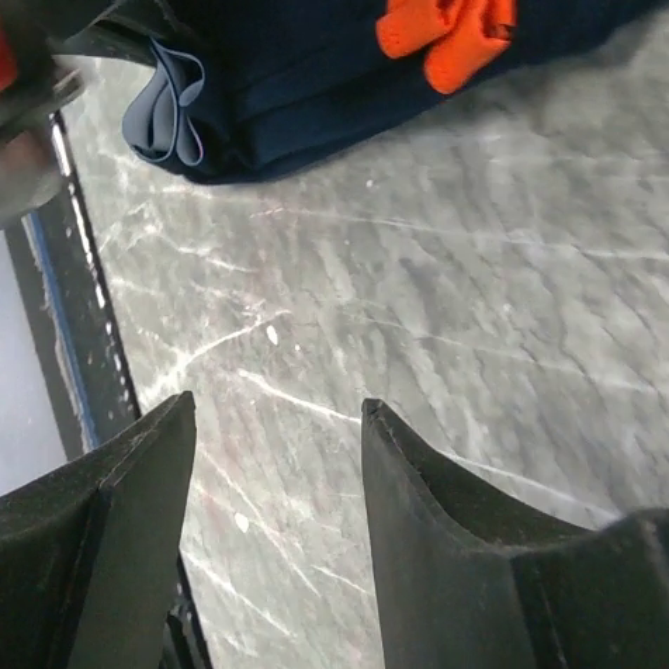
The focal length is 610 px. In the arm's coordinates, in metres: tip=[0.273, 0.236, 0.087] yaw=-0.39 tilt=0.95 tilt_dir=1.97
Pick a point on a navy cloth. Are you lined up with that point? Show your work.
Navy cloth: pixel (250, 106)
Where the gripper would land if lowered vertically: (446, 349)
Offset right in the image ~ -0.065 m
Offset up in the image ~ 0.079 m
Image right, in the arm's axes = (cos(yaw), sin(yaw)) = (cos(-0.39), sin(-0.39)) = (0.925, -0.380)
Image up, in the arm's axes = (-sin(yaw), cos(yaw)) = (0.380, 0.925)
Move = offset right * image right + offset up * image up = -0.065 * (0.925, -0.380) + 0.079 * (0.380, 0.925) = (-0.030, 0.098) m
Target = tip + move = (0.273, 0.236) + (-0.030, 0.098) = (0.243, 0.334) m
Length of the move = sqrt((-0.030)**2 + 0.098**2) = 0.102 m
Lined up (within 0.02 m)? 0.102 >= 0.02, so no
